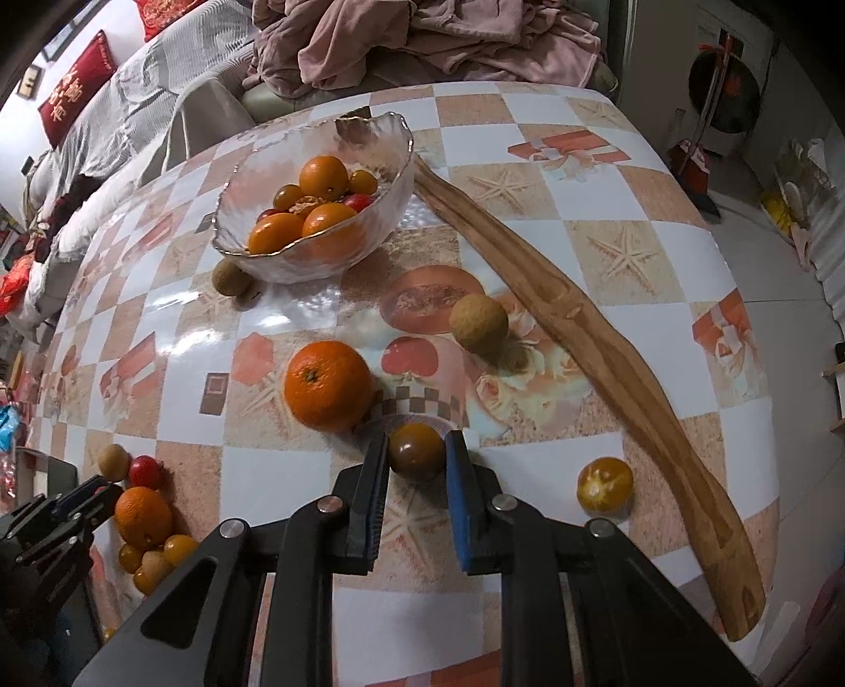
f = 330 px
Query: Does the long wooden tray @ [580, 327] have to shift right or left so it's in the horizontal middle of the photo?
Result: left
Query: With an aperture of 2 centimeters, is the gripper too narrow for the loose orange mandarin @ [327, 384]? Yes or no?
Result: yes
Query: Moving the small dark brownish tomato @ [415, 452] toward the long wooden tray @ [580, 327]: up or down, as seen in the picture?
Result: up
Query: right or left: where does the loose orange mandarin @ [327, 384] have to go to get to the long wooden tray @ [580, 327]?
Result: right
